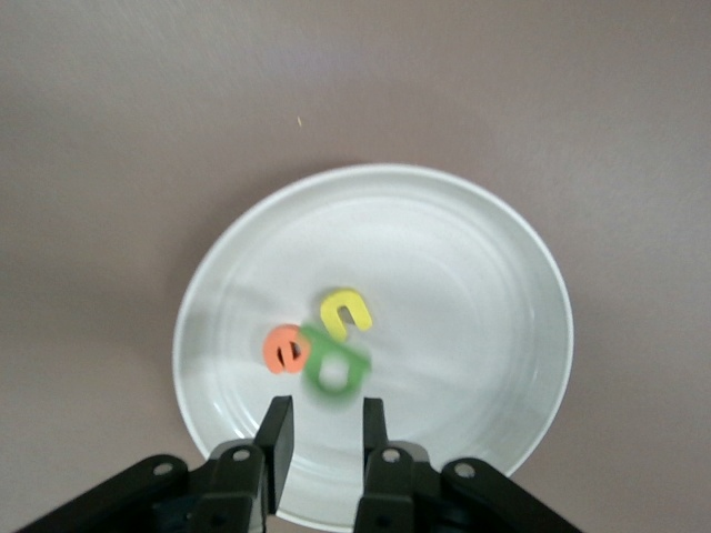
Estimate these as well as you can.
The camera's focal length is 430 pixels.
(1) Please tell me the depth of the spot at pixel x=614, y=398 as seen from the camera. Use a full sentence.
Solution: Looking through the camera, the spot at pixel x=614, y=398 is about 26.3 cm away.
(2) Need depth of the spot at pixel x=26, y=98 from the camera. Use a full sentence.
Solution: From the viewpoint of this photo, the spot at pixel x=26, y=98 is 19.0 cm away.
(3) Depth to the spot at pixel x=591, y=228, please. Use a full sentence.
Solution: The distance from the camera to the spot at pixel x=591, y=228 comes out to 23.3 cm.
